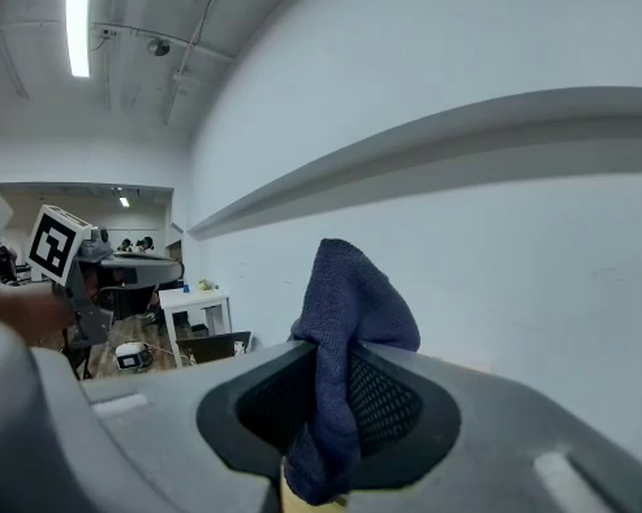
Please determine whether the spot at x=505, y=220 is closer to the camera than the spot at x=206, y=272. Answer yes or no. yes
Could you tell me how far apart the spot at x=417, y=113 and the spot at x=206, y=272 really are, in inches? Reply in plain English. Roughly 103.4in.
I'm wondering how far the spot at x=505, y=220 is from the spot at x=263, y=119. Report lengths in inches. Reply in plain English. Just about 45.6in.
